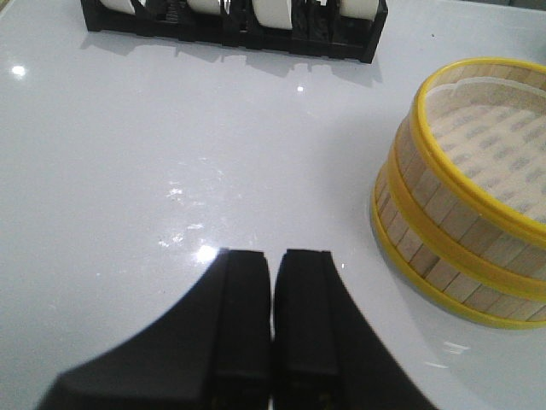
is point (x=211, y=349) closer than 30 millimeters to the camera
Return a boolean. False
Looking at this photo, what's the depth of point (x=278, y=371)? 82 millimeters.
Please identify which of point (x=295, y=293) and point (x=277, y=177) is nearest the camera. Point (x=295, y=293).
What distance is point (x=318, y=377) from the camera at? 72 millimeters.
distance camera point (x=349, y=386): 69 millimeters.
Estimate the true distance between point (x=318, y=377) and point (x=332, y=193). 380 millimeters.
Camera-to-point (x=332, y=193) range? 447 millimeters.
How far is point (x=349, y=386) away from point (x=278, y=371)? 17 millimeters.
